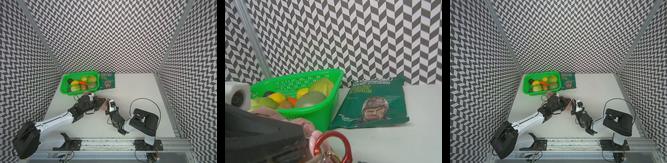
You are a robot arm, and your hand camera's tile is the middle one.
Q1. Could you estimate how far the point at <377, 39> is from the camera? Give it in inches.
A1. Approximately 19.6 inches

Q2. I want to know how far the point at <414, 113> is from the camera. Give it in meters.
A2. Approximately 0.356 meters

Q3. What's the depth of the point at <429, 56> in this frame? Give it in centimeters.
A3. Approximately 46.6 centimeters

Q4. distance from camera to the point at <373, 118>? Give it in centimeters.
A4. Approximately 33.4 centimeters

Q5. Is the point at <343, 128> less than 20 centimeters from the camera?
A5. No

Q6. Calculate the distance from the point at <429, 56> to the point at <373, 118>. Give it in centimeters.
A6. Approximately 29.1 centimeters

